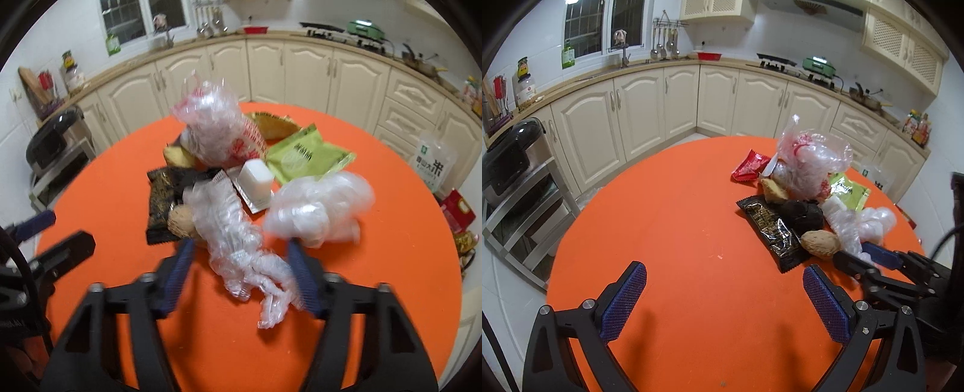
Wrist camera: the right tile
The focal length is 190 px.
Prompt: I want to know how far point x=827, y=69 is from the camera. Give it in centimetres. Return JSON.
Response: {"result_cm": 107.6}

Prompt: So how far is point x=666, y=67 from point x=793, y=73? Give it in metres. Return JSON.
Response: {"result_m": 1.085}

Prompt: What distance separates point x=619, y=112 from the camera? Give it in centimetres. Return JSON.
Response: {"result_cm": 111.7}

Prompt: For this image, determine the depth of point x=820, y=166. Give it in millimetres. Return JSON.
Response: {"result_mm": 236}

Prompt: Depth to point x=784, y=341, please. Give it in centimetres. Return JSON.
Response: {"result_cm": 19.4}

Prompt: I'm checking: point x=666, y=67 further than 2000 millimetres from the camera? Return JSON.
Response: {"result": false}

